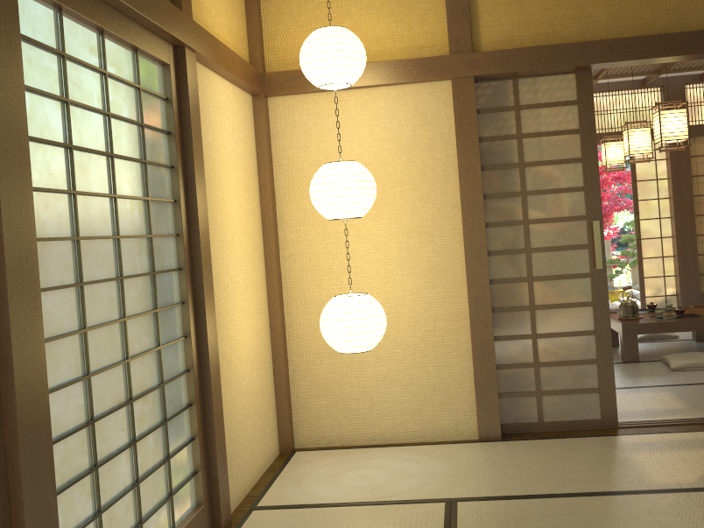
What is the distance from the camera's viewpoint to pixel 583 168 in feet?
15.6

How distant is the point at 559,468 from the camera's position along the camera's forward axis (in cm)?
410

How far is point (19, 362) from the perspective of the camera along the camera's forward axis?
2.08 metres

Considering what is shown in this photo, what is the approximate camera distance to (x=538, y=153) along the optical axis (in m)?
4.81

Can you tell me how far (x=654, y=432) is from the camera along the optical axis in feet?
15.2

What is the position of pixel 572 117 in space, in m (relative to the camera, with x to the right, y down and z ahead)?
(1.38, -0.91, 4.77)

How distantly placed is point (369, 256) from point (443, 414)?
3.55 ft

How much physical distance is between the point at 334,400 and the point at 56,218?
110 inches

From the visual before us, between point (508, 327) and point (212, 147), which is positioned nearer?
point (212, 147)

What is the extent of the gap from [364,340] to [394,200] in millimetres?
1113

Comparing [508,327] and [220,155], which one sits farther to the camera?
[508,327]

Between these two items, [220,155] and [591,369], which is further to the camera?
[591,369]

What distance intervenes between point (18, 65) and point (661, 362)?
5.97 m

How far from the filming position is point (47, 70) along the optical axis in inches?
96.5

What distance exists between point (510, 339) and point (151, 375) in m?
2.53

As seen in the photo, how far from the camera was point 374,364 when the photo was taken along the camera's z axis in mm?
4888

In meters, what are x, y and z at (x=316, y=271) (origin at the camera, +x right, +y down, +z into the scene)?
(-0.22, 0.04, 4.91)

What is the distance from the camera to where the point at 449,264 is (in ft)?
15.7

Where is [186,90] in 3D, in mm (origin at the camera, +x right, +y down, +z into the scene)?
(-749, -784, 3519)

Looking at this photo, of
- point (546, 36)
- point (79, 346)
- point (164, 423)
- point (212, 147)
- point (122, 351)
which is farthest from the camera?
point (546, 36)

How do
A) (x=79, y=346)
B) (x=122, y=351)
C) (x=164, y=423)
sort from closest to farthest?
1. (x=79, y=346)
2. (x=122, y=351)
3. (x=164, y=423)

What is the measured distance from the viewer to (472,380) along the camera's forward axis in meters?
4.81

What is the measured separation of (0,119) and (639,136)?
20.6ft
